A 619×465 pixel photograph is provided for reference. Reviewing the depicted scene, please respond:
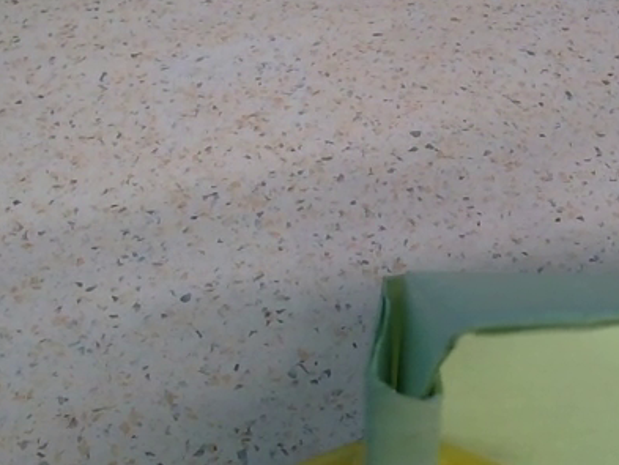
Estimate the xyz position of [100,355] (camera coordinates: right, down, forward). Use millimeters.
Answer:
(-63, 38, 195)

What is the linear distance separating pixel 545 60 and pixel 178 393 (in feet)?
0.690

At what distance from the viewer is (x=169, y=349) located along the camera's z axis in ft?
0.637

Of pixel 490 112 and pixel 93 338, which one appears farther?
pixel 490 112

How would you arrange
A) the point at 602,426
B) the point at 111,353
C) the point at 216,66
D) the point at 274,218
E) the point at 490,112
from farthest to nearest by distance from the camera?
the point at 216,66, the point at 490,112, the point at 274,218, the point at 111,353, the point at 602,426

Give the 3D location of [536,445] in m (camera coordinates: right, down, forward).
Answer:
(0.041, 0.038, 0.105)

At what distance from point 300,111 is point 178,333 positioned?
4.29 inches

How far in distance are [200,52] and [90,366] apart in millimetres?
155

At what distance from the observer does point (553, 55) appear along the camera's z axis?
271mm

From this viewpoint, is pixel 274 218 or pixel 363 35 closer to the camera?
pixel 274 218

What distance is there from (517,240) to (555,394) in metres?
0.112

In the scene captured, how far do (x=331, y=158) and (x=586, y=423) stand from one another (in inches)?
6.14

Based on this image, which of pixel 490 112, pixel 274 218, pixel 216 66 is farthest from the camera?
pixel 216 66

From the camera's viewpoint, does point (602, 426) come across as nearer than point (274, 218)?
Yes

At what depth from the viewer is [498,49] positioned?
277 mm

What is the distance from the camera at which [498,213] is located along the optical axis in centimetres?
21.7

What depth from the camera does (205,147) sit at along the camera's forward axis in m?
0.249

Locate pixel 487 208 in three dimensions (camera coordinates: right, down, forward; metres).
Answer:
(0.065, -0.009, 0.219)

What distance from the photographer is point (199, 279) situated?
0.209 meters

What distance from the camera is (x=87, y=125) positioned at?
0.261 metres

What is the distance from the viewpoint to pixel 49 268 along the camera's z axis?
21.7cm

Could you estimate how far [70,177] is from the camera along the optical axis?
0.800ft
